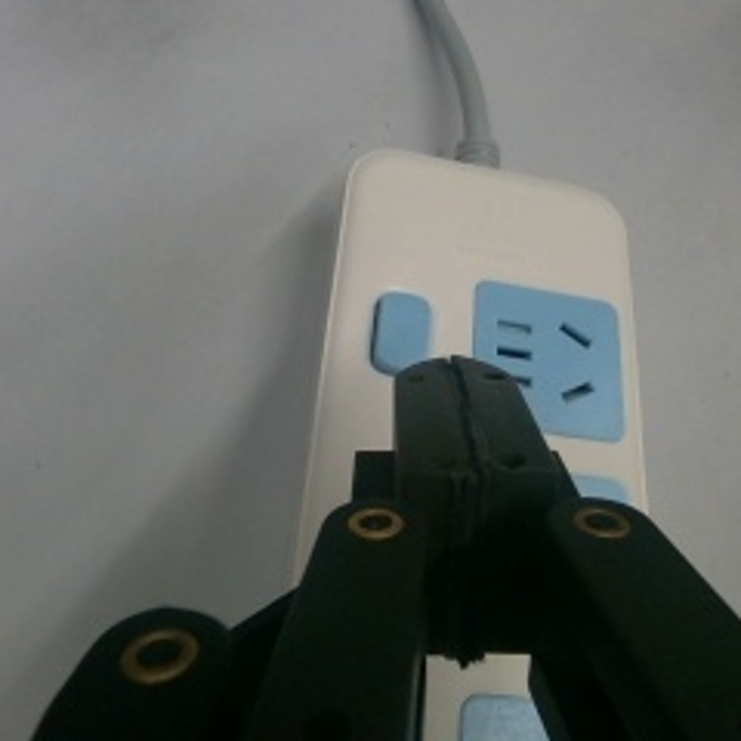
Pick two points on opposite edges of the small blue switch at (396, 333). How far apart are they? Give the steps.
True size ~ 1.2 cm
Edge pixels: (372, 333), (430, 333)
Size in pixels = 430 - 372 = 58 px
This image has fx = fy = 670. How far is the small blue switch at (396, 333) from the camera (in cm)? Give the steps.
Distance = focal length * true size / size in pixels = 670 * 1.2 / 58 = 13.9 cm
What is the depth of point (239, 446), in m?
0.154
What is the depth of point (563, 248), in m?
0.157
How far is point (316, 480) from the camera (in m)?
0.127
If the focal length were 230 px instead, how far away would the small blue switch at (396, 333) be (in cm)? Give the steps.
Distance = focal length * true size / size in pixels = 230 * 1.2 / 58 = 4.8 cm
